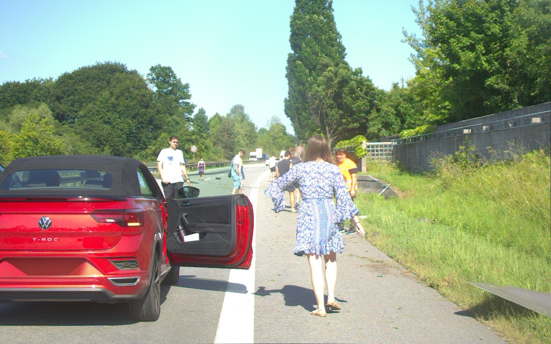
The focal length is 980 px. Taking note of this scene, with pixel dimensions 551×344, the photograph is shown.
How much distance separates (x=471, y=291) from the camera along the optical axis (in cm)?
1052

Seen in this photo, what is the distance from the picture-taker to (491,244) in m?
15.9

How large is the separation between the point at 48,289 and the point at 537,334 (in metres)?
4.16

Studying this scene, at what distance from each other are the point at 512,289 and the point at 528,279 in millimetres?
1375

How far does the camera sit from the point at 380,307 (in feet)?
32.9

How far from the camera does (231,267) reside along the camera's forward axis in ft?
34.7

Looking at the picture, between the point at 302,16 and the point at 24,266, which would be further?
the point at 302,16

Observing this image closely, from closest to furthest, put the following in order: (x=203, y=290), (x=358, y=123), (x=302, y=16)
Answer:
(x=203, y=290)
(x=358, y=123)
(x=302, y=16)

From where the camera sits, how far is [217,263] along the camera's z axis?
10.7 metres

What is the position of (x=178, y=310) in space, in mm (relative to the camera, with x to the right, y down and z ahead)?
(-940, 1394, 9708)

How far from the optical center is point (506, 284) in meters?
10.3

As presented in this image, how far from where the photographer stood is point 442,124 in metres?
37.7

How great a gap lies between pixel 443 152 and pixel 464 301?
2777 centimetres

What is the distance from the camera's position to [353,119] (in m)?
62.5

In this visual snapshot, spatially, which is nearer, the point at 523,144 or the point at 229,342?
the point at 229,342

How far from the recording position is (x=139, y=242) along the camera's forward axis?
8.42 metres

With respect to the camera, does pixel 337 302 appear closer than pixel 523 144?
Yes

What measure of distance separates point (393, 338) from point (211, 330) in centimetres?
161

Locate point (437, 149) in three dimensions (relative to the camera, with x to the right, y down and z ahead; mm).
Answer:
(6458, -748, 38845)

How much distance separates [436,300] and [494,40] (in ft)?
72.9

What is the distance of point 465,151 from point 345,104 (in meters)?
26.2

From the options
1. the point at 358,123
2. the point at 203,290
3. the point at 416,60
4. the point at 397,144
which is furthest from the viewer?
the point at 358,123

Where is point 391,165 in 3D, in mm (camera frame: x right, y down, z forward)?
(5208, -128, 43487)
